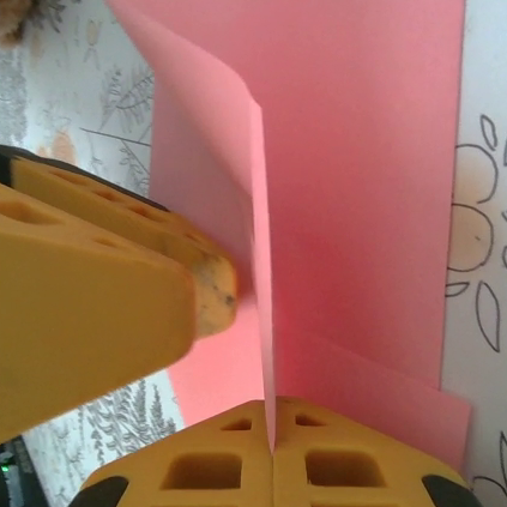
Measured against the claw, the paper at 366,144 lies right.
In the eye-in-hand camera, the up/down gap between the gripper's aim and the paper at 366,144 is 5 cm up.
